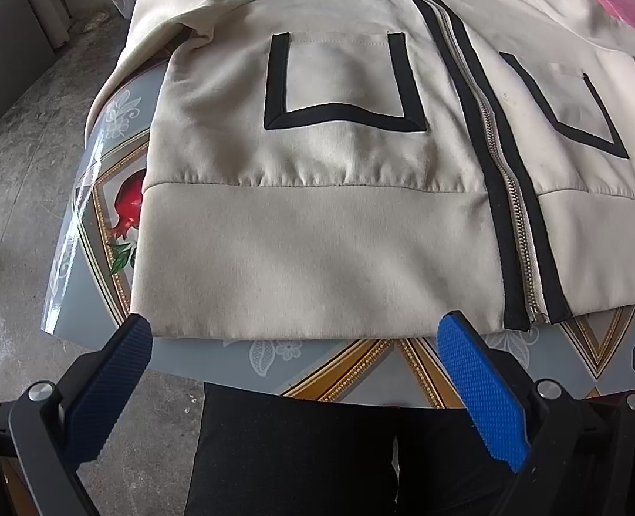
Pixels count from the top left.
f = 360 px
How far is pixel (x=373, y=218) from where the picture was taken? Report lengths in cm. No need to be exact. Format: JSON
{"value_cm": 20}
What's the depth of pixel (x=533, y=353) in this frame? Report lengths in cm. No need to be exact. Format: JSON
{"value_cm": 18}
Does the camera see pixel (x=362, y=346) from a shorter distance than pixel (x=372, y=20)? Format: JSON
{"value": true}
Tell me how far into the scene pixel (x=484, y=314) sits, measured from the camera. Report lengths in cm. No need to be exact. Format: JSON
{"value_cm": 18}
